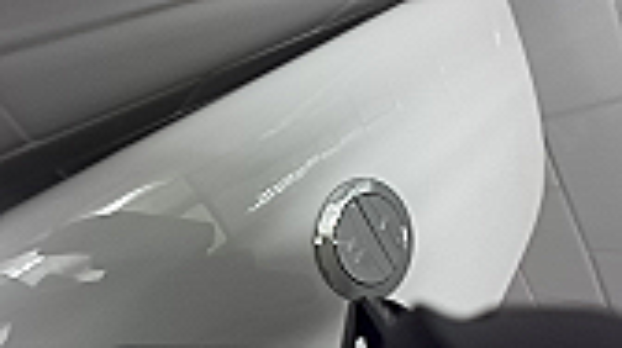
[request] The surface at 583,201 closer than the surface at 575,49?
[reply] no
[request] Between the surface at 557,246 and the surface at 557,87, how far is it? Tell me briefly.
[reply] It's about 188 mm.
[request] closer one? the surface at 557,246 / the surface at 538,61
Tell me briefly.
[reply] The surface at 538,61 sits closer.
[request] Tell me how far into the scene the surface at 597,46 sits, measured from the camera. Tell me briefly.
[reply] It's about 281 mm away.
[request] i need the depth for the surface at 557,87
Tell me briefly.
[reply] Somewhere near 313 mm.
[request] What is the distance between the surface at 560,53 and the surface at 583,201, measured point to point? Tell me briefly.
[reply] Looks like 154 mm.
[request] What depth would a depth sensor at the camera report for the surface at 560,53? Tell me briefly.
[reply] It's 300 mm away.
